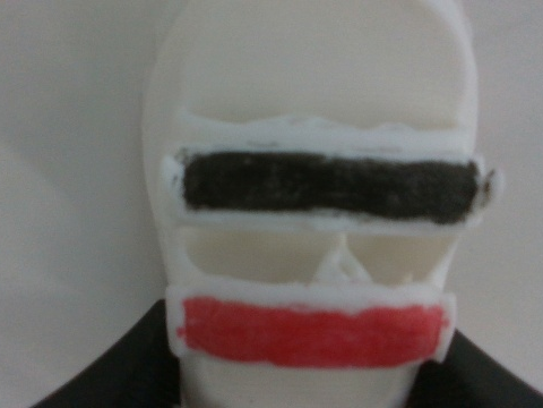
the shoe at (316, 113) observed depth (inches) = 3.7
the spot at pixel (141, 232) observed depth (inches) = 5.1
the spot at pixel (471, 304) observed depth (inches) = 5.8
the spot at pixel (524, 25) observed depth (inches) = 4.1
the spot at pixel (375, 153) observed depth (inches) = 3.5
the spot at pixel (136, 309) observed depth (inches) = 5.7
